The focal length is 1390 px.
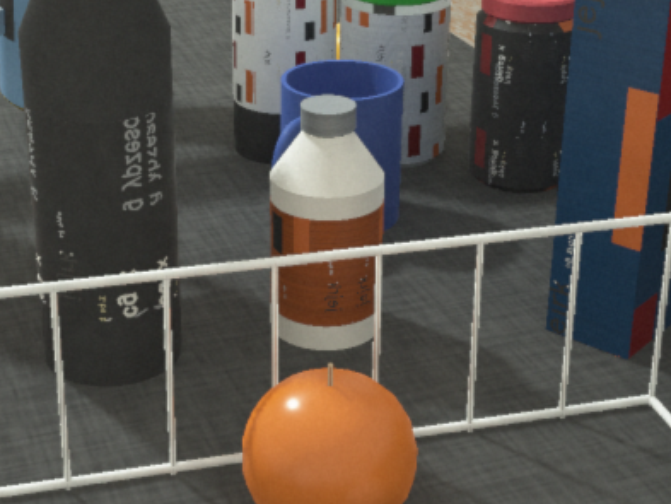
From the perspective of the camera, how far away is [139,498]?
650 mm

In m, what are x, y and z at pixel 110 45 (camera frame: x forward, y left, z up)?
(0.656, 0.108, 0.099)

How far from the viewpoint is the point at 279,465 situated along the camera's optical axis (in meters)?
0.589

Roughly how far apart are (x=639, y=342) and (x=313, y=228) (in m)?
0.194

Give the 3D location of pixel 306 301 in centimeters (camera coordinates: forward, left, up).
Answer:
(76.3, 1.6, -2.7)

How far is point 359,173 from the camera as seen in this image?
0.741 meters

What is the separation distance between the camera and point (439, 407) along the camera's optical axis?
725mm

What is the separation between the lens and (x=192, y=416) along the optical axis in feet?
2.339

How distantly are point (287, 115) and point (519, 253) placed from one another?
0.172 metres

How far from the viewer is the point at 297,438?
0.588 meters

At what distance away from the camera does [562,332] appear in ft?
2.597

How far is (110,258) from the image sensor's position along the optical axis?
70.3 centimetres

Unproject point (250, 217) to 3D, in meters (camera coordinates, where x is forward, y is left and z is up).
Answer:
(0.929, 0.057, 0.023)

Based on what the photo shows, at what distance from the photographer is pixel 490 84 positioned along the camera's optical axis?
3.091 feet
